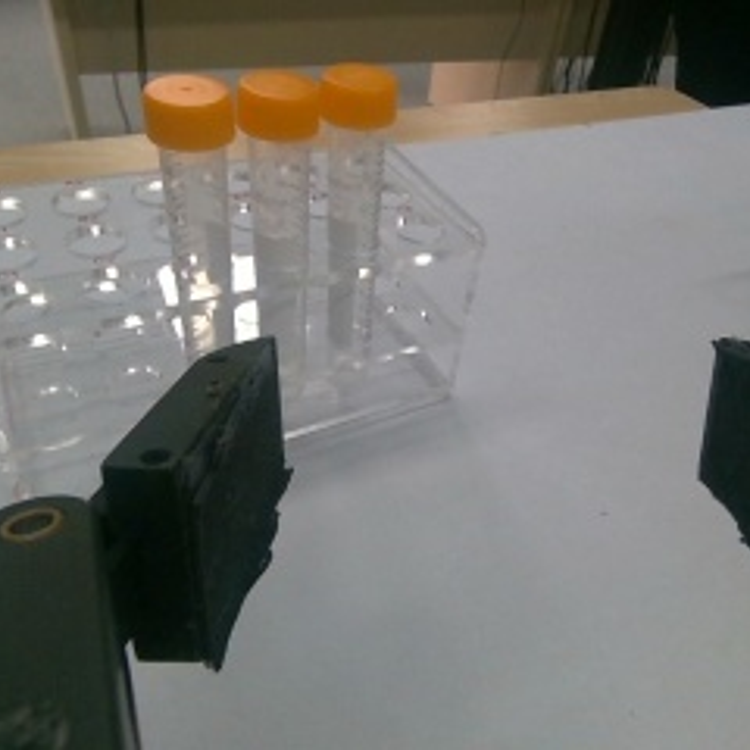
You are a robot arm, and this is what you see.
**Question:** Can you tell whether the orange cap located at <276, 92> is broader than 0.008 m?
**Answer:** Yes.

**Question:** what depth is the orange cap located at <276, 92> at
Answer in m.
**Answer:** 0.167 m.

